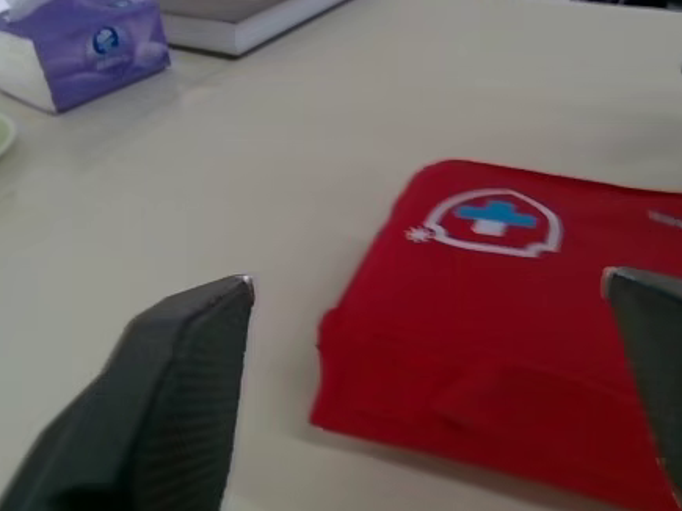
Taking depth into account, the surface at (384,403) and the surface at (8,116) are 404 millimetres apart.
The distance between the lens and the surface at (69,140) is 442 millimetres.
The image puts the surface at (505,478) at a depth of 211 millimetres.
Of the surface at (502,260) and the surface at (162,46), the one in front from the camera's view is the surface at (502,260).
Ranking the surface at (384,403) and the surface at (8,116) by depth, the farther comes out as the surface at (8,116).
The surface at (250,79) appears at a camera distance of 524 millimetres.
